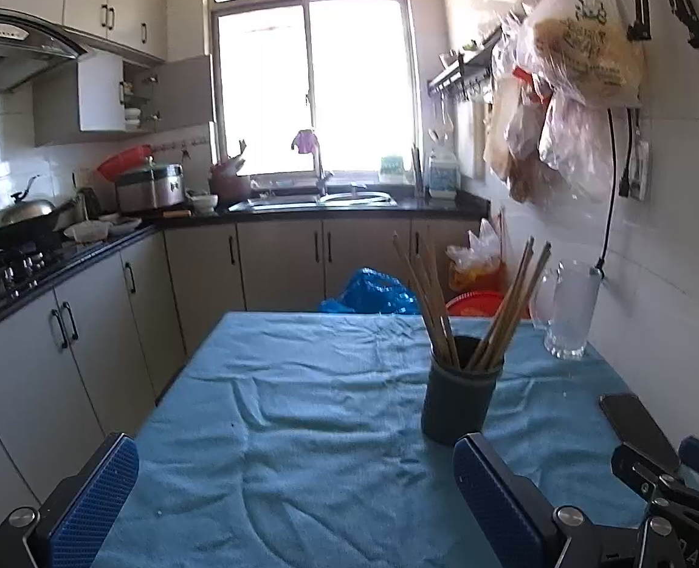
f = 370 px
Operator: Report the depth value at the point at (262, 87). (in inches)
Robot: 76.7 inches
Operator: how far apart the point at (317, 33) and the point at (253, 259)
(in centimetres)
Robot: 141.4 centimetres
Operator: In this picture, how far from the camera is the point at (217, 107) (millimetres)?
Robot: 1922 millimetres
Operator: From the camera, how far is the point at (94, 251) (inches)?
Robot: 41.8 inches
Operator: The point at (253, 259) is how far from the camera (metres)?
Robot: 1.606 metres
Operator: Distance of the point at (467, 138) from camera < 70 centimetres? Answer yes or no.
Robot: No
